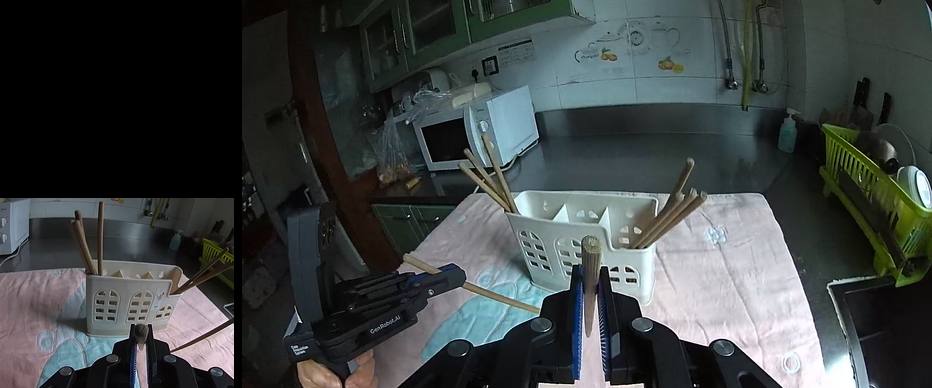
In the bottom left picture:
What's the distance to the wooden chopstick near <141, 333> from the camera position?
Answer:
109 mm
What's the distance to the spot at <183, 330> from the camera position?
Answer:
352 mm
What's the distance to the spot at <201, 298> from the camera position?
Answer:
493 mm
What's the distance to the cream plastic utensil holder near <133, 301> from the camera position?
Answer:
267 mm
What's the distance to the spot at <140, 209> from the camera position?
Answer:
972 mm
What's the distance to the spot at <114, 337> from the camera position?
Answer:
313 mm
